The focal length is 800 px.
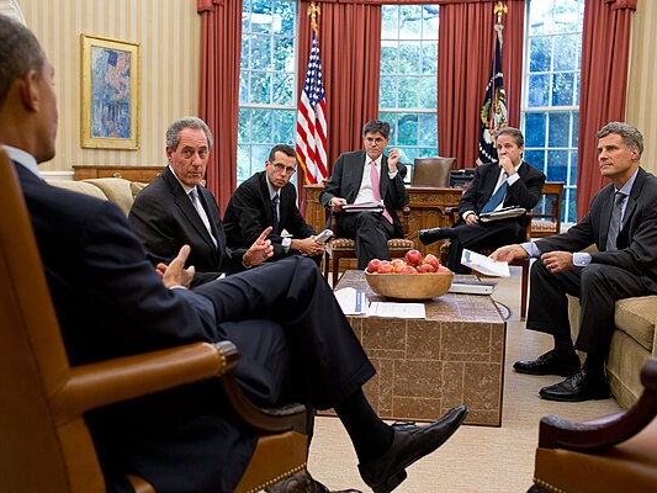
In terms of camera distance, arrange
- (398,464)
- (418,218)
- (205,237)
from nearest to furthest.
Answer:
(398,464) < (205,237) < (418,218)

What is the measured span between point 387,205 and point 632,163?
8.37 feet

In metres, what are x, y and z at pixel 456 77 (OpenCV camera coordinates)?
(1.50, -1.99, 9.43)

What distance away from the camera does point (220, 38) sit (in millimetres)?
9006

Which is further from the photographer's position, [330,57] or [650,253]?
[330,57]

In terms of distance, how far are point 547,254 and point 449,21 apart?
5.92m

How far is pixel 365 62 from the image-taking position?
947cm

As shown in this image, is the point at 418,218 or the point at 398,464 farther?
the point at 418,218

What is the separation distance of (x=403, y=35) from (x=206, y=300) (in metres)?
8.28

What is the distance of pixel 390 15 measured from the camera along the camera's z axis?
31.9 feet

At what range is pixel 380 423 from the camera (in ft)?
7.19

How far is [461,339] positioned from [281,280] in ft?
4.75

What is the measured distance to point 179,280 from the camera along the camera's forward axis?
214cm

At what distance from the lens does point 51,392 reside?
1378 mm

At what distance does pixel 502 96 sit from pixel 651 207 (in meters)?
5.30

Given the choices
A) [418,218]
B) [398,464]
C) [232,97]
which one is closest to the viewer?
[398,464]

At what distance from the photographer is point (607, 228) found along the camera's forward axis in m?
4.26

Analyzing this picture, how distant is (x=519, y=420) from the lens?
11.4ft

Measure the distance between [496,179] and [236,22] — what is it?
4.25 metres

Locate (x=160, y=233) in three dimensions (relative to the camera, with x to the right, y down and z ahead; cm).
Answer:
(-73, -6, 347)

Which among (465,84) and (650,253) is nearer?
(650,253)

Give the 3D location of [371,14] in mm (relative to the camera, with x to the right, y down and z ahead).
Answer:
(507, -2730, 9422)

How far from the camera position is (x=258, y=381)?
1.91 meters
